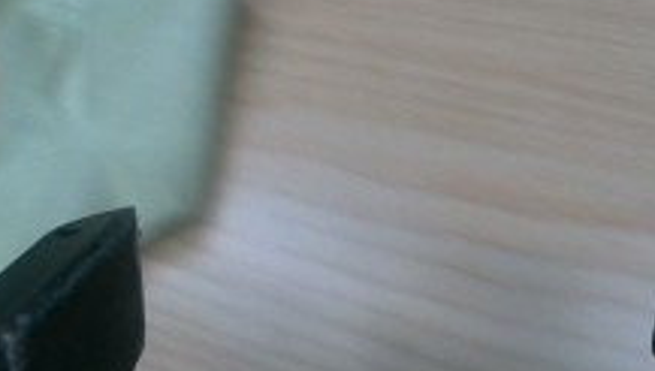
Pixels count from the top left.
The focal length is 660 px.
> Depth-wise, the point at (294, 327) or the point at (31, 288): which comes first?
The nearer one is the point at (31, 288).
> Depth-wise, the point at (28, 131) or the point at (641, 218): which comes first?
The nearer one is the point at (641, 218).
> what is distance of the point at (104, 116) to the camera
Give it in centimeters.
It's about 19.4 cm away.
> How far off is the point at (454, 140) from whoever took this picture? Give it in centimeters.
Approximately 18.7 cm.
